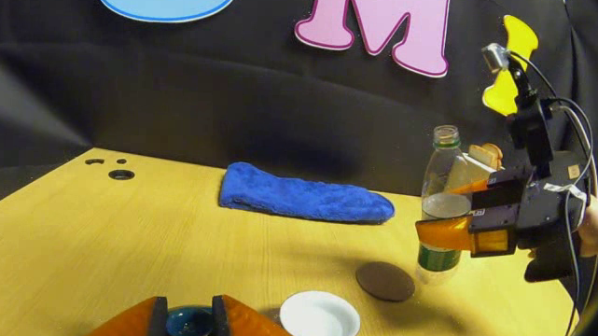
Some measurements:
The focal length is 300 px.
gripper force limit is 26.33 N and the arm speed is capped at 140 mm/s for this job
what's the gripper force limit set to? 26.33 N
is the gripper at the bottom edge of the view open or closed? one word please open
Please estimate how far the point at (x=189, y=327) lies from the desk at (x=34, y=260). I need it in meters. 0.274 m.
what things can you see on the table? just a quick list blue cloth, clear bottle, white dish, dark round disc
What's the distance from my viewpoint to the point at (x=189, y=327) in meters? 0.108 m.
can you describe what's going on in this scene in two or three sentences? a pale wooden table stands in front of a black backdrop with colorful cutout shapes on it. on the table are a folded blue cloth, a white dish, a dark round disc and a clear bottle. a second gripper with orange fingers is at the bottle on the right, while this camera's own orange fingers show at the bottom edge.
